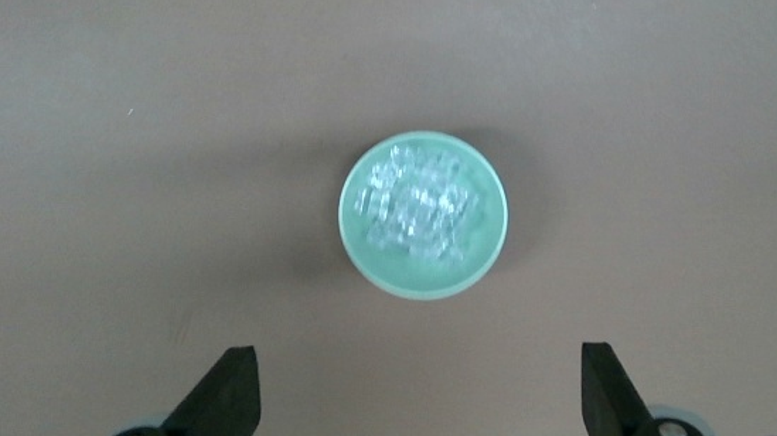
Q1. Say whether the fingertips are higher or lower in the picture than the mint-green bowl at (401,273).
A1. Lower.

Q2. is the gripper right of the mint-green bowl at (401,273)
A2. Yep.

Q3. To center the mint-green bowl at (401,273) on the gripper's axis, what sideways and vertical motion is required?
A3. 0.033 meters left, 0.074 meters down.

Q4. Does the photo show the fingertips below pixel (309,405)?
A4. Nope.

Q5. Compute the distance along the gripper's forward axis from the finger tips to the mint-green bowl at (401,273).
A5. 0.291 meters.

